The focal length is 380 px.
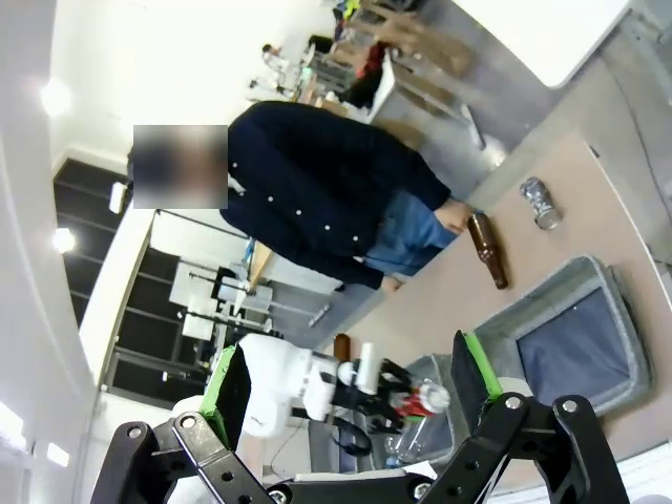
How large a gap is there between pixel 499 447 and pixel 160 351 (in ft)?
17.902

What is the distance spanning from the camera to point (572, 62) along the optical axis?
0.652 meters

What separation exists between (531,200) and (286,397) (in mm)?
600

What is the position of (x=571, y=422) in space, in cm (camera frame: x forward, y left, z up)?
(8.6, -6.6, -4.6)

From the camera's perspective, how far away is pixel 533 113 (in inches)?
70.18

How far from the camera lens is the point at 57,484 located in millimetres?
2501

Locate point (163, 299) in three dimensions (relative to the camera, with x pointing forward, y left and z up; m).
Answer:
(5.047, 2.462, -0.586)

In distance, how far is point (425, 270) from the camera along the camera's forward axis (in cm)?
102.2

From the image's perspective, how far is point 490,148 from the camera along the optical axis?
6.815 feet

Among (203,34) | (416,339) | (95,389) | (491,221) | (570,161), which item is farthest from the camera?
(95,389)

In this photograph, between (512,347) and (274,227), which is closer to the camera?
(512,347)

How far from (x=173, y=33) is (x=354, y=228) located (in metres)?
3.630

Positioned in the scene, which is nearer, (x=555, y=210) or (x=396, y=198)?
(x=555, y=210)

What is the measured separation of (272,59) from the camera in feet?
11.951

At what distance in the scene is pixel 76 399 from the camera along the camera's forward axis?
3.230 metres

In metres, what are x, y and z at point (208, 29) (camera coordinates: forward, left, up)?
(3.322, 1.328, 2.377)

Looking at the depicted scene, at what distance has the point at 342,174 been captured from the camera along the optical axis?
106.8 centimetres

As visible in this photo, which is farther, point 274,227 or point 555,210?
point 274,227

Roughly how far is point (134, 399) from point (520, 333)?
5.148 meters

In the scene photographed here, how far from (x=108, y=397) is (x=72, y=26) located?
4.685 meters

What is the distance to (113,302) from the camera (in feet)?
14.984

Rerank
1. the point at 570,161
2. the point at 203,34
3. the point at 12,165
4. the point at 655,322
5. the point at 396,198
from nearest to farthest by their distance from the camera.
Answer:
1. the point at 655,322
2. the point at 570,161
3. the point at 396,198
4. the point at 12,165
5. the point at 203,34

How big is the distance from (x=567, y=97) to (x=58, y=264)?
141.57 inches
